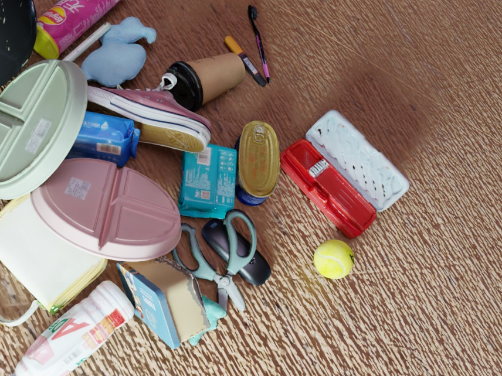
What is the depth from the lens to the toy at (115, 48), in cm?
96.2
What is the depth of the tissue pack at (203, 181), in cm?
90.3
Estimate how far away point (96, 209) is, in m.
0.777
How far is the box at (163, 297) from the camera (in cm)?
73.6
